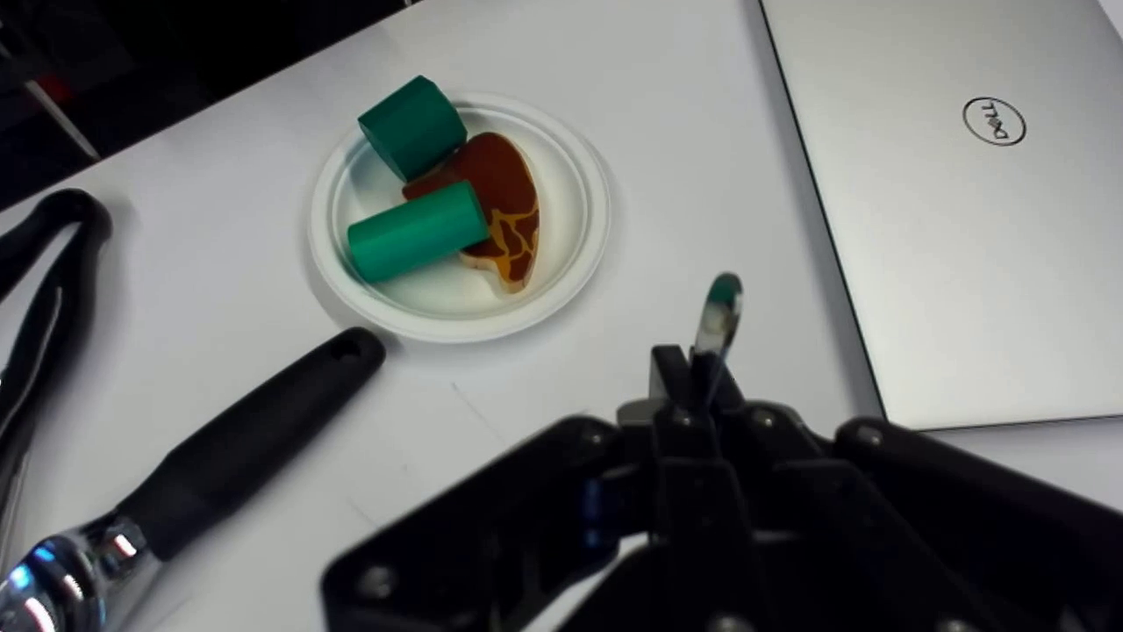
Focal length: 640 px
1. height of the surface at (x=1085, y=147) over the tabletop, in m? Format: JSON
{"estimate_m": 0.017}
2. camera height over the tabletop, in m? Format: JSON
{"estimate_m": 0.293}
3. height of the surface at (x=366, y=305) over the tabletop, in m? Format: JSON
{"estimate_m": 0.017}
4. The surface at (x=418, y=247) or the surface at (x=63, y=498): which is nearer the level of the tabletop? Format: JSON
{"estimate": "surface at (x=63, y=498)"}
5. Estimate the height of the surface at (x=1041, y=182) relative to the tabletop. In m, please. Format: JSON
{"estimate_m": 0.015}
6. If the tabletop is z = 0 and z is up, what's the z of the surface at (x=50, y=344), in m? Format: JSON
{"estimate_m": 0.018}
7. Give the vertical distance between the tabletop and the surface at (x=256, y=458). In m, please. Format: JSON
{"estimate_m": 0.021}
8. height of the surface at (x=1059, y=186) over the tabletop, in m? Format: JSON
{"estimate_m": 0.015}
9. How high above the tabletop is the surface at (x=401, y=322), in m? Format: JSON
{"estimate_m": 0.016}
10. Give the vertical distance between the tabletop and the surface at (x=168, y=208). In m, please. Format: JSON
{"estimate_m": 0.000}
